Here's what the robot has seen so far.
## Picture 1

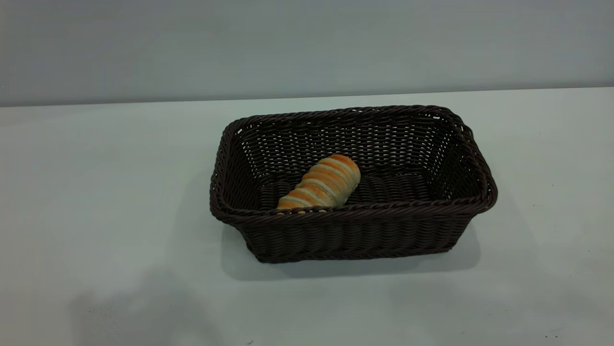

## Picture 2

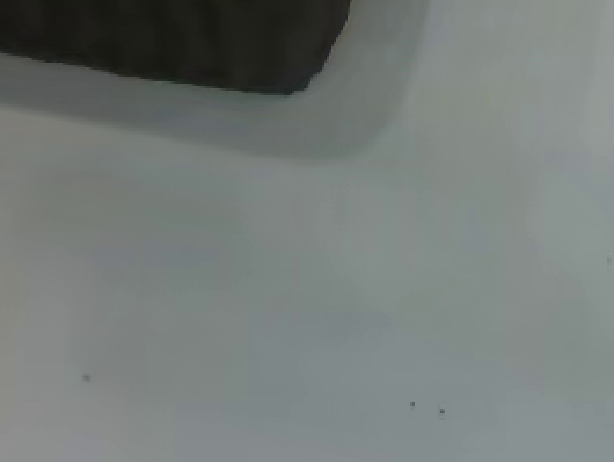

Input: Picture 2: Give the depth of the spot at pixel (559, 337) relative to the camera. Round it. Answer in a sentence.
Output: It's 48 centimetres away.
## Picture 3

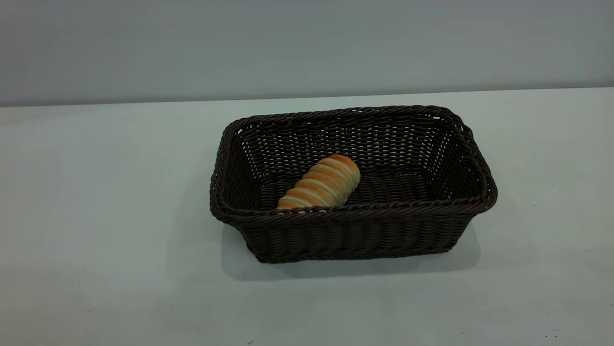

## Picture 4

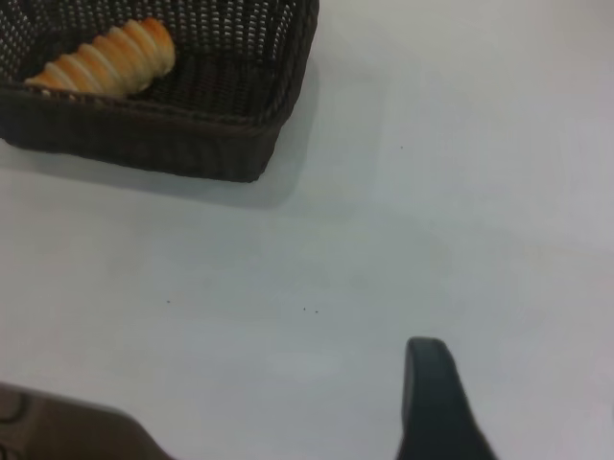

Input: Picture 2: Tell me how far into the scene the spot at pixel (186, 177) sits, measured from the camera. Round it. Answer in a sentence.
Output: It's about 51 centimetres away.
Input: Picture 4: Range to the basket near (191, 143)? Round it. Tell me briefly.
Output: 46 centimetres from the camera.
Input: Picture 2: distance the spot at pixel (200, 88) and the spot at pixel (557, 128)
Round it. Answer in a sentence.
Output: That's roughly 13 centimetres.
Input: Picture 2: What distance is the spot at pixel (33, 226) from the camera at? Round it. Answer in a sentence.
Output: I'd estimate 50 centimetres.
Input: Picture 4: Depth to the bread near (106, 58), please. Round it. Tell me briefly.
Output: Somewhere near 51 centimetres.
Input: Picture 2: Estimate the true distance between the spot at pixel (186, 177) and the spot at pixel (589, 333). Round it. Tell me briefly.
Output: Somewhere around 15 centimetres.
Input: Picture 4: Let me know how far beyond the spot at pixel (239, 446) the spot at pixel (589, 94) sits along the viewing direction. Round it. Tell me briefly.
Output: Close to 18 centimetres.
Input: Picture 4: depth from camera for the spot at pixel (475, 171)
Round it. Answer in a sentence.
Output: Its depth is about 54 centimetres.
